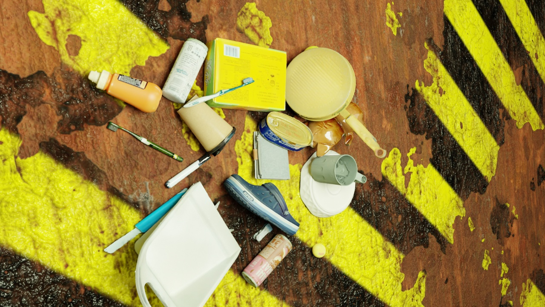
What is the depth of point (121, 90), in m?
0.804
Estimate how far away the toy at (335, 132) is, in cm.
113.6
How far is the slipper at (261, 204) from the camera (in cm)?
101.0
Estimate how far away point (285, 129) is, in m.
1.020
